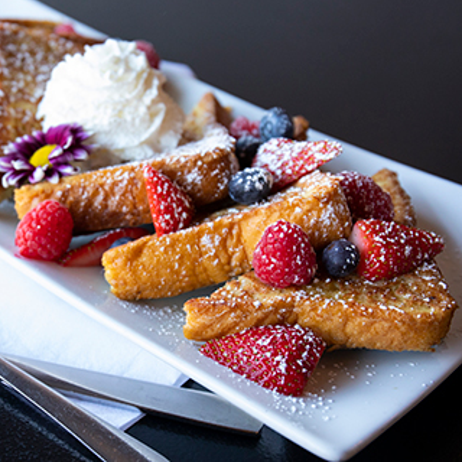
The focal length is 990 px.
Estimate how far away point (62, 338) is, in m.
0.383
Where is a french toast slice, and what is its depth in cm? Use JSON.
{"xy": [337, 302], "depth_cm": 35.1}
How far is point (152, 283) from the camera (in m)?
0.375
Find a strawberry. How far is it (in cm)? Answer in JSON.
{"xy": [270, 355], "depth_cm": 33.5}
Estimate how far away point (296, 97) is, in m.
0.572
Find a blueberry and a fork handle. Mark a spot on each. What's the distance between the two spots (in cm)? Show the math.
Blueberry: at (250, 185), depth ≈ 39.2 cm
Fork handle: at (51, 403), depth ≈ 33.8 cm
Offset across the image ≈ 10.6 cm
Depth offset = 39.2 − 33.8 = 5.4 cm
Distance = √(offset across the image² + depth offset²) = √(10.6² + 5.4²) = 11.9 cm
